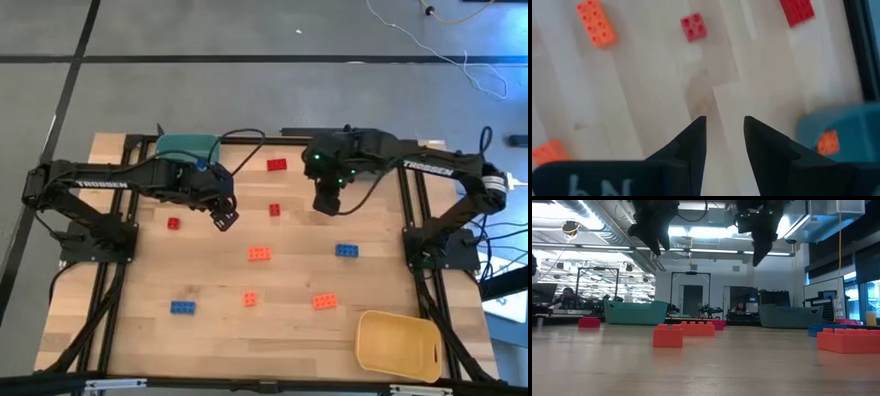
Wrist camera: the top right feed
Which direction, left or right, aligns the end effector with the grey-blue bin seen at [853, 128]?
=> right
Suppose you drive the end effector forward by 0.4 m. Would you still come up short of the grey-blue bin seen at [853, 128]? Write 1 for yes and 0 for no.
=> 0
